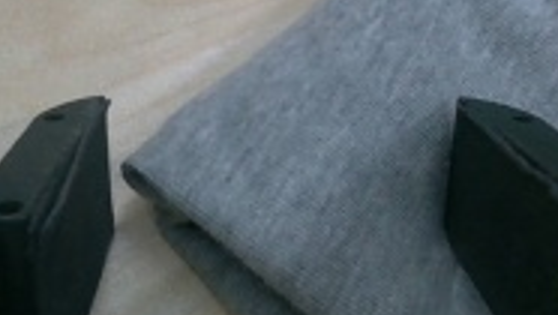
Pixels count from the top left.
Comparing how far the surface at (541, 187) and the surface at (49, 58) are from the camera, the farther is the surface at (49, 58).
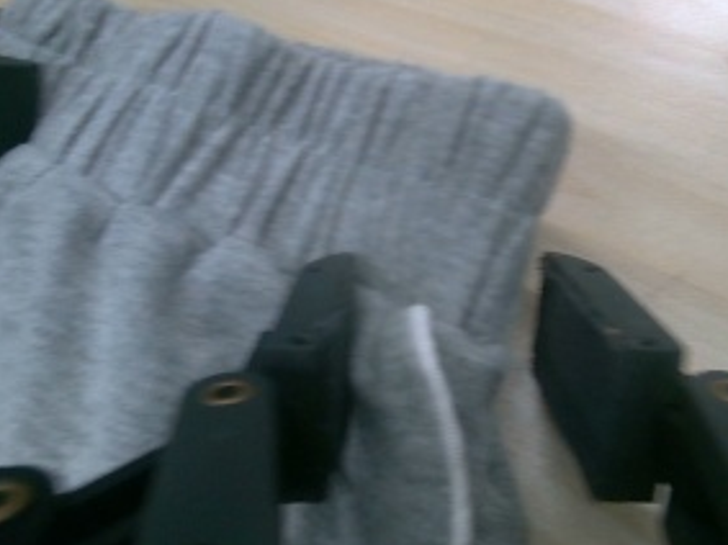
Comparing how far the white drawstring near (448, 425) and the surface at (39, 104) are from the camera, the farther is the surface at (39, 104).
